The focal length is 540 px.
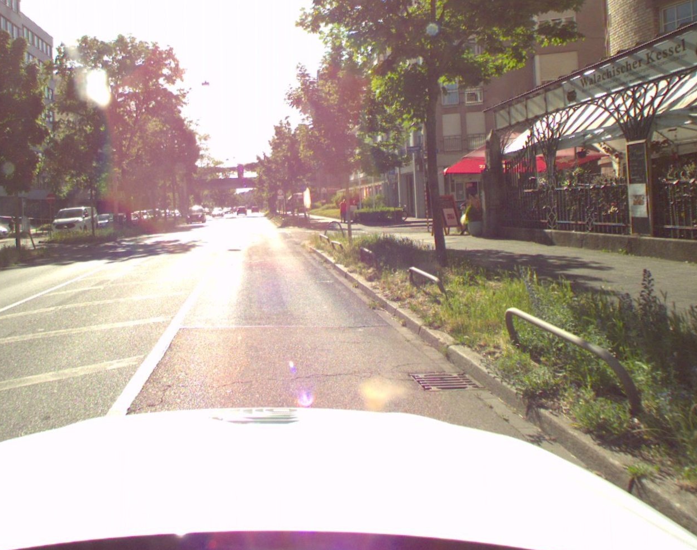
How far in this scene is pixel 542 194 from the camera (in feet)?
46.4

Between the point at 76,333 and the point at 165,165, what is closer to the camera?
the point at 76,333

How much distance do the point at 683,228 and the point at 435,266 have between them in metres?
4.21

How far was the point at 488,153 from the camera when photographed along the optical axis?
53.4ft

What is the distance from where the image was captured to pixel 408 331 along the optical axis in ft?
23.0

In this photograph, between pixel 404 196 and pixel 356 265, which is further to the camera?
pixel 404 196

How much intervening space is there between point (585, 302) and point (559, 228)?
8077 millimetres

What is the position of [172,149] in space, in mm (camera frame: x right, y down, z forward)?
(-16652, -11591, 48026)

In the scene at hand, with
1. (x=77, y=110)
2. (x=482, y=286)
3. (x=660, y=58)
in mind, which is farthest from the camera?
(x=77, y=110)

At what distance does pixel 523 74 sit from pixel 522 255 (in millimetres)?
25279

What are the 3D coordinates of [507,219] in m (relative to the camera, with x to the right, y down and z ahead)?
(4.24, -1.60, 16.10)

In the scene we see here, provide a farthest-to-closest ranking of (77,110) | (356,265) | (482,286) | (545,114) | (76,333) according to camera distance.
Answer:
(77,110) > (545,114) > (356,265) > (482,286) > (76,333)

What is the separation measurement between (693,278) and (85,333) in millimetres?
7865

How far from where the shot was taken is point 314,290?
10038 millimetres

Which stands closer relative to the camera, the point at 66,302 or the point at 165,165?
the point at 66,302

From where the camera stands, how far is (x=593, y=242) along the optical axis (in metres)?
12.2

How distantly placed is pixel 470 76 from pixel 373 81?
1.56 metres

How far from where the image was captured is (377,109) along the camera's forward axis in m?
15.9

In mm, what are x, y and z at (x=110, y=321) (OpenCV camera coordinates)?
(-3276, 647, 7090)

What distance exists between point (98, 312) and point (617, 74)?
10.2m

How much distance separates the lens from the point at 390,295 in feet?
28.5

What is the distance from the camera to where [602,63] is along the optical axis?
10992 millimetres

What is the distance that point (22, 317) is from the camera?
732cm
